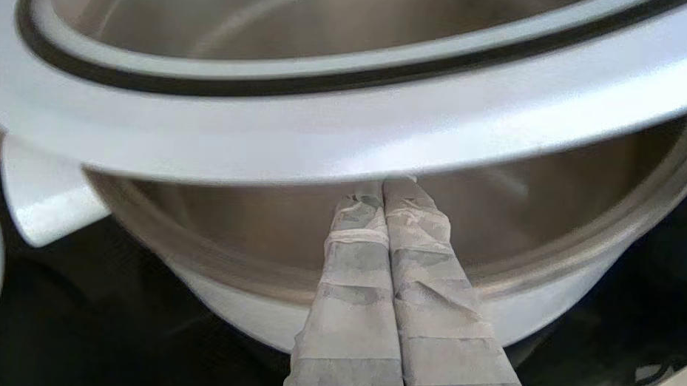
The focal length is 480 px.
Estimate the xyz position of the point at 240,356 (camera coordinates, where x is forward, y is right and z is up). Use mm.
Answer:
(265, -58, -92)

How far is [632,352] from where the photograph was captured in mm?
267

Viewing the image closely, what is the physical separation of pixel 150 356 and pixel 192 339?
2.5cm

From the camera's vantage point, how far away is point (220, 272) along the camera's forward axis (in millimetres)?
164

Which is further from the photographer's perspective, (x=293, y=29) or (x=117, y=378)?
(x=293, y=29)

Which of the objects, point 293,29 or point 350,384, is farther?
point 293,29

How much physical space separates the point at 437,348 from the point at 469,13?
30.1 cm

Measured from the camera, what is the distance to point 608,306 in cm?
28.3

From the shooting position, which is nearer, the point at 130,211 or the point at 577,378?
the point at 130,211

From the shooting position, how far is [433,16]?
1.127 ft

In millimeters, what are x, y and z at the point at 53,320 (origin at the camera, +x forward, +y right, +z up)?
(283, -175, -77)

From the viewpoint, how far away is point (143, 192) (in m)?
0.195

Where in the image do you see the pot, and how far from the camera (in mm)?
(533,293), 161 mm

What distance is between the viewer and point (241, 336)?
0.886 ft

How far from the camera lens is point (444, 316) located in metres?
0.088

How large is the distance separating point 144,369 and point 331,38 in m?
0.247

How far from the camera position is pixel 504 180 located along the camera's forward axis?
29.0cm

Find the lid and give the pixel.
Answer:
(348, 130)

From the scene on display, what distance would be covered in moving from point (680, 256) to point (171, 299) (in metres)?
0.317
